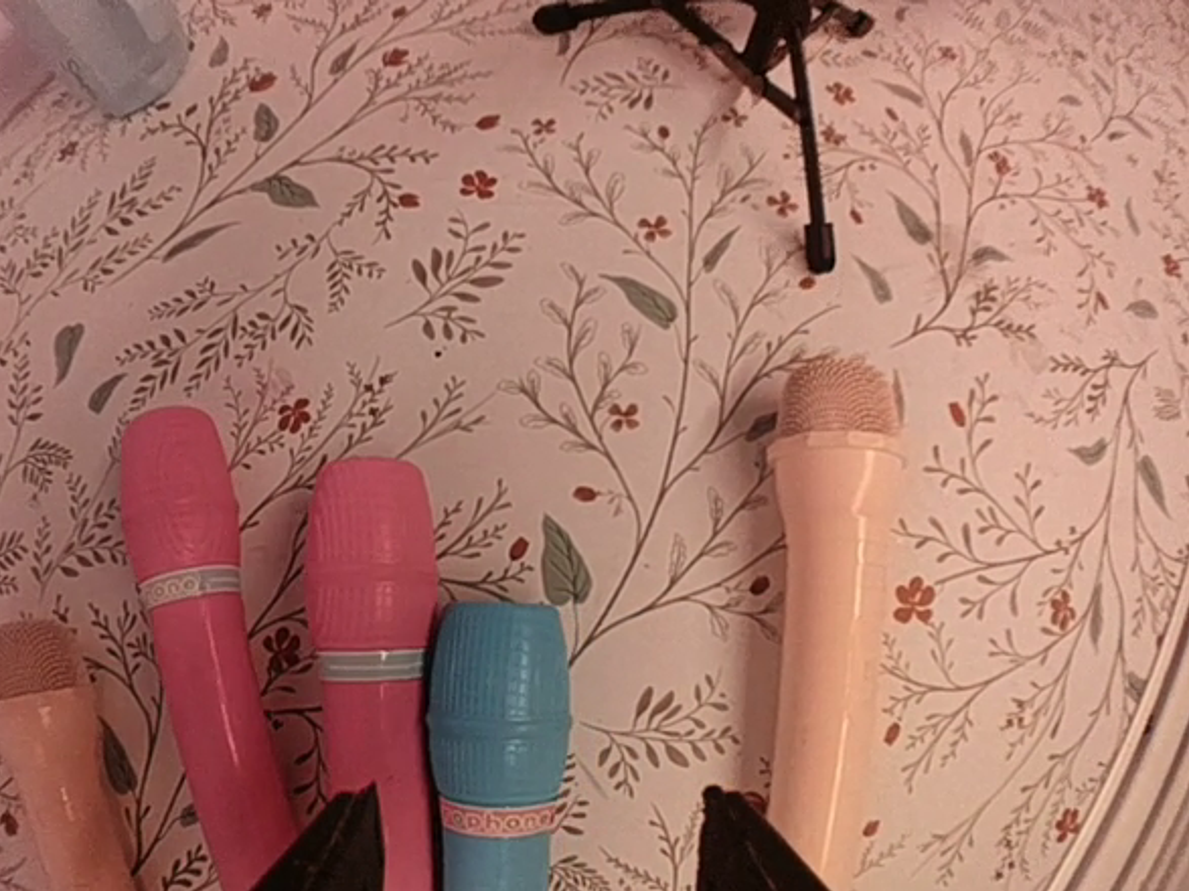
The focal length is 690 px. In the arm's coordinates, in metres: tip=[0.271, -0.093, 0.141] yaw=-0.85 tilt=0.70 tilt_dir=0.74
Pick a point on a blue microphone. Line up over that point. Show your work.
Blue microphone: pixel (499, 669)
Spot straight below the gripper: (546, 744)
Error right in the picture ≈ -0.014 m
Error up in the picture ≈ 0.023 m
Picture right, in the arm's axes = (cos(yaw), sin(yaw)) = (cos(-0.85), sin(-0.85)) = (0.660, -0.751)
Picture up, in the arm's axes = (-sin(yaw), cos(yaw)) = (0.751, 0.660)
Move = error right * picture right + error up * picture up = -0.014 * (0.660, -0.751) + 0.023 * (0.751, 0.660) = (0.008, 0.026) m
Target = tip + move = (0.271, -0.093) + (0.008, 0.026) = (0.279, -0.067) m
Length of the move = sqrt(0.008^2 + 0.026^2) = 0.027 m
Already lined up (within 0.02 m)? 0.027 >= 0.02, so no
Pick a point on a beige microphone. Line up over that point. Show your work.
Beige microphone: pixel (837, 456)
Spot straight below the gripper: (546, 744)
Error right in the picture ≈ 0.093 m
Error up in the picture ≈ 0.085 m
Picture right, in the arm's axes = (cos(yaw), sin(yaw)) = (cos(-0.85), sin(-0.85)) = (0.660, -0.751)
Picture up, in the arm's axes = (-sin(yaw), cos(yaw)) = (0.751, 0.660)
Move = error right * picture right + error up * picture up = 0.093 * (0.660, -0.751) + 0.085 * (0.751, 0.660) = (0.125, -0.014) m
Target = tip + move = (0.271, -0.093) + (0.125, -0.014) = (0.396, -0.107) m
Length of the move = sqrt(0.125^2 + (-0.014)^2) = 0.126 m
Already lined up (within 0.02 m)? 0.126 >= 0.02, so no
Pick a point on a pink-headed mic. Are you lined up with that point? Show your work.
Pink-headed mic: pixel (181, 501)
Spot straight below the gripper: (546, 744)
Error right in the picture ≈ -0.121 m
Error up in the picture ≈ 0.073 m
Picture right, in the arm's axes = (cos(yaw), sin(yaw)) = (cos(-0.85), sin(-0.85)) = (0.660, -0.751)
Picture up, in the arm's axes = (-sin(yaw), cos(yaw)) = (0.751, 0.660)
Move = error right * picture right + error up * picture up = -0.121 * (0.660, -0.751) + 0.073 * (0.751, 0.660) = (-0.025, 0.139) m
Target = tip + move = (0.271, -0.093) + (-0.025, 0.139) = (0.246, 0.046) m
Length of the move = sqrt((-0.025)^2 + 0.139^2) = 0.141 m
Lined up (within 0.02 m)? 0.141 >= 0.02, so no
